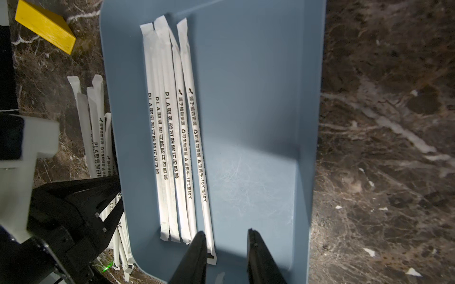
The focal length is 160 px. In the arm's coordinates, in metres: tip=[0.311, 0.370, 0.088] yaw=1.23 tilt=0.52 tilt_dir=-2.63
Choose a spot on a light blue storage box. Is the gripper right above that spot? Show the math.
Light blue storage box: pixel (256, 42)
Spot straight below the gripper: (254, 191)
Error right in the image ≈ 0.000 m
Error up in the image ≈ 0.127 m
Image right, in the arm's axes = (cos(yaw), sin(yaw)) = (cos(1.23), sin(1.23)) = (0.334, 0.942)
Image up, in the arm's axes = (-sin(yaw), cos(yaw)) = (-0.942, 0.334)
Move = error right · image right + error up · image up = 0.000 · (0.334, 0.942) + 0.127 · (-0.942, 0.334) = (-0.120, 0.042) m
Goal = tip + move = (0.311, 0.370) + (-0.120, 0.042) = (0.191, 0.412) m
Length of the move = √((-0.120)² + 0.042²) = 0.127 m
Lined up (within 0.02 m)? 0.127 ≥ 0.02, so no
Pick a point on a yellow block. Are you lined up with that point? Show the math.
Yellow block: pixel (45, 23)
Spot straight below the gripper: (254, 191)
Error right in the image ≈ -0.280 m
Error up in the image ≈ 0.186 m
Image right, in the arm's axes = (cos(yaw), sin(yaw)) = (cos(1.23), sin(1.23)) = (0.334, 0.942)
Image up, in the arm's axes = (-sin(yaw), cos(yaw)) = (-0.942, 0.334)
Move = error right · image right + error up · image up = -0.280 · (0.334, 0.942) + 0.186 · (-0.942, 0.334) = (-0.269, -0.202) m
Goal = tip + move = (0.311, 0.370) + (-0.269, -0.202) = (0.042, 0.168) m
Length of the move = √((-0.269)² + (-0.202)²) = 0.336 m
Lined up (within 0.02 m)? 0.336 ≥ 0.02, so no
